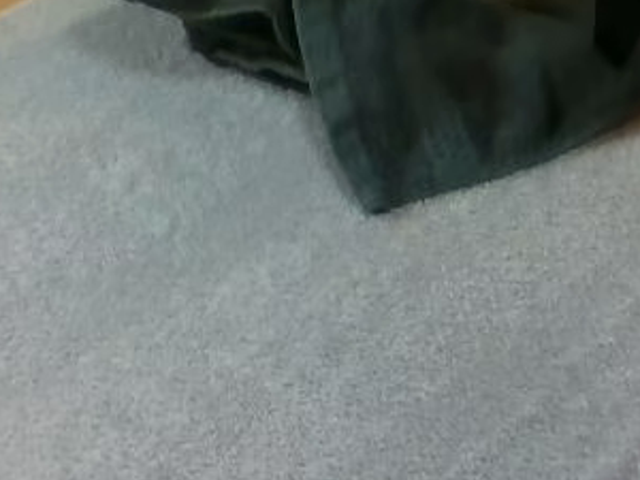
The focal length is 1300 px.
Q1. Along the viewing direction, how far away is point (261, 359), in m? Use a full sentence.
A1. Point (261, 359) has a depth from the camera of 0.543 m.

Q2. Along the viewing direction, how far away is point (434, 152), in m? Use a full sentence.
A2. Point (434, 152) has a depth from the camera of 0.610 m.

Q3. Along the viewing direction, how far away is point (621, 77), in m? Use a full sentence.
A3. Point (621, 77) has a depth from the camera of 0.629 m.

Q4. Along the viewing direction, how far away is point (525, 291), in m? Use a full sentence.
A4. Point (525, 291) has a depth from the camera of 0.553 m.

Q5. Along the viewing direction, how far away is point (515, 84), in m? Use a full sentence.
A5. Point (515, 84) has a depth from the camera of 0.627 m.

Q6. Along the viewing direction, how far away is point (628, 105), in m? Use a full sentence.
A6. Point (628, 105) has a depth from the camera of 0.625 m.

